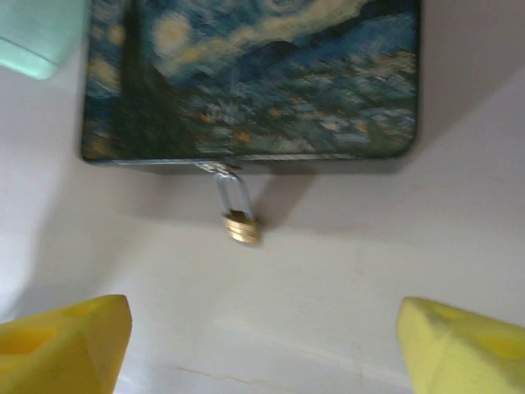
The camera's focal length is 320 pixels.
Input: Which way, and how far, should the hand shift sideways to be centered on the padlock at (242, 226)? Use a full sentence. (Use "not visible" if it's out of view.)
Output: Lining my fingers up with the padlock at (242, 226) takes a sideways move of 18 mm to the left.
Input: Where in the image can you see the painted tin? (Use "not visible" if it's out of view.)
Output: (247, 82)
